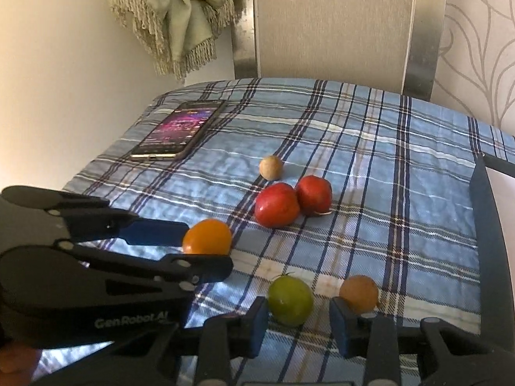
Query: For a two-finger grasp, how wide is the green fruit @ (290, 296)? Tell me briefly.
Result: About 2.6 cm across.
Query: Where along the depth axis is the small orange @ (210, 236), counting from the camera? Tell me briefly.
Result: 18.5 cm or so.
